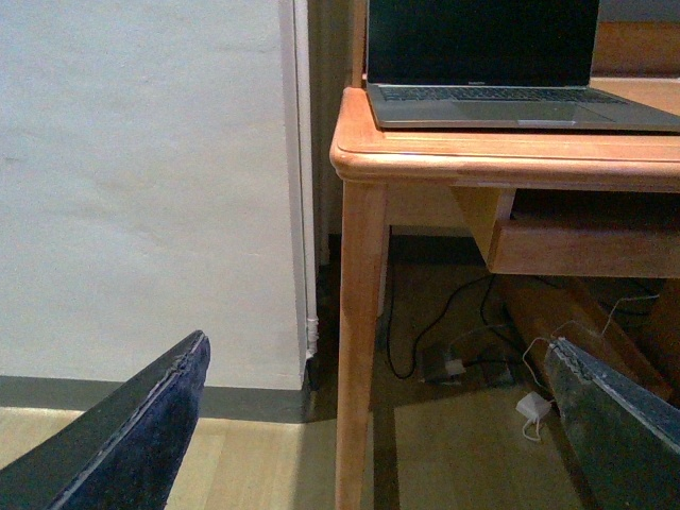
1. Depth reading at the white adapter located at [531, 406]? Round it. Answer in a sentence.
The camera depth at the white adapter located at [531, 406] is 39 inches.
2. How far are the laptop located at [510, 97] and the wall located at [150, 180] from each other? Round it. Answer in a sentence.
The laptop located at [510, 97] and the wall located at [150, 180] sit about 21 inches from each other.
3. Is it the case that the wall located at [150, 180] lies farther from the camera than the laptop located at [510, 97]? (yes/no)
Yes
